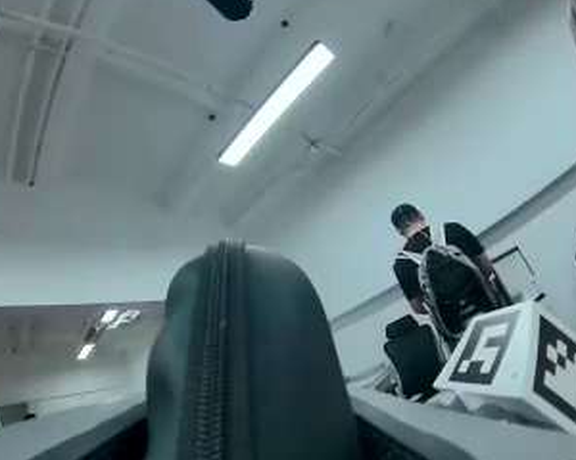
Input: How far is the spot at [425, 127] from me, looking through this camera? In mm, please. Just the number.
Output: 2844
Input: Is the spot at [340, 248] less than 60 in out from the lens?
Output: no
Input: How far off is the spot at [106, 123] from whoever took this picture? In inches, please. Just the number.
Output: 92.1
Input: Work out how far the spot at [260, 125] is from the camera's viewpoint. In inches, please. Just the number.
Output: 96.1
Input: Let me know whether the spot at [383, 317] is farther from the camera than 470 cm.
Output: no
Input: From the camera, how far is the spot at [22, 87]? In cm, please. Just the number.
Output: 152.9
